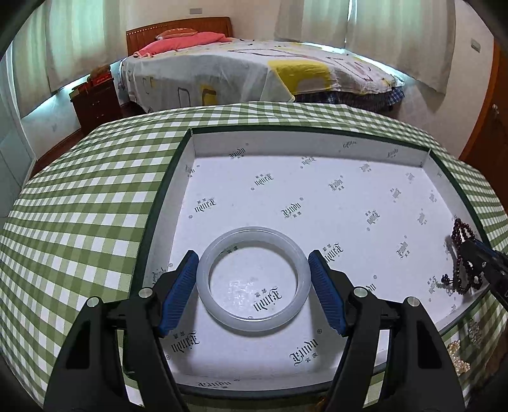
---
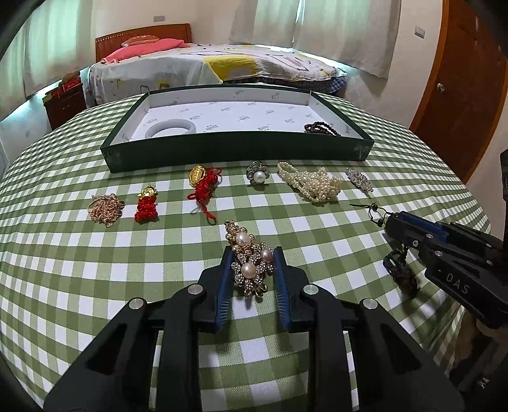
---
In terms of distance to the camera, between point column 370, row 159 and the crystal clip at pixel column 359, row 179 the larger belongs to point column 370, row 159.
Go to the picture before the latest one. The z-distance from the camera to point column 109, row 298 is 0.103 metres.
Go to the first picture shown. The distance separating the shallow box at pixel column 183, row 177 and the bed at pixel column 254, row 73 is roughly 0.319 metres.
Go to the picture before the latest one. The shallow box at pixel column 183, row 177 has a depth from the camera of 0.166 metres.
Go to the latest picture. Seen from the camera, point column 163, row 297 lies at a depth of 0.104 metres.
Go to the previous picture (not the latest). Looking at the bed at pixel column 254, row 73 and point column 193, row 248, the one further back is the bed at pixel column 254, row 73.
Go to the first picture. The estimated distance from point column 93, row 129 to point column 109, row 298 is 1.998 metres.
